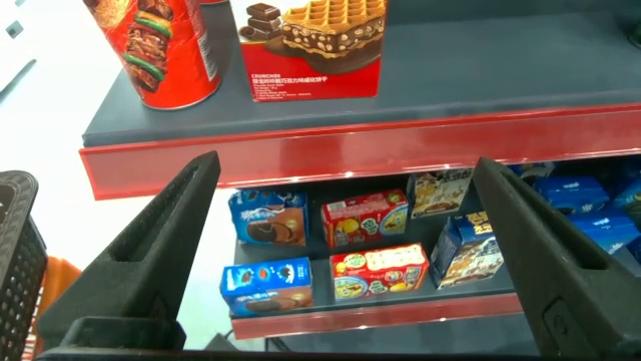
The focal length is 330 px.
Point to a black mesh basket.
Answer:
[15,250]

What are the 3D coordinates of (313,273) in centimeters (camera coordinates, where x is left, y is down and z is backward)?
(1.2, 15.3, -56.3)

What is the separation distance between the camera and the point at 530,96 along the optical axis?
0.239m

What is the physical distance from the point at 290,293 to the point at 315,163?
0.312 meters

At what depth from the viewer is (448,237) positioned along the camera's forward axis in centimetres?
47.2

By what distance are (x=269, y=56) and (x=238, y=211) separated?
1.265ft

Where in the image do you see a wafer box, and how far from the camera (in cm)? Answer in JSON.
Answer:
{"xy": [311, 45], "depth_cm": 21.5}

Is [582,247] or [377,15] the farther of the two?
[377,15]

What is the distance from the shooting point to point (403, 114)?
23.8 centimetres

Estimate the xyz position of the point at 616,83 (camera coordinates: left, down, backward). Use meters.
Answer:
(-0.223, -0.076, -0.246)

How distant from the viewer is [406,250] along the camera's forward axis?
0.506 meters

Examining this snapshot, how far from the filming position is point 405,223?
59.2 cm

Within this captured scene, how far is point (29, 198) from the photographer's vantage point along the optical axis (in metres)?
0.274

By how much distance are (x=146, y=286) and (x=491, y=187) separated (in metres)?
0.110

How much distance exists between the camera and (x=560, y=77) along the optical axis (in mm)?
255

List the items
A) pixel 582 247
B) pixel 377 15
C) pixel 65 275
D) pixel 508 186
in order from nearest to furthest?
pixel 582 247
pixel 508 186
pixel 377 15
pixel 65 275

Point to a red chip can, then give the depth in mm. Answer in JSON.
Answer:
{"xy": [160, 50], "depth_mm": 219}

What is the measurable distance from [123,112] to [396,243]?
18.95 inches

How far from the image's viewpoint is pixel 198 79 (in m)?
0.243
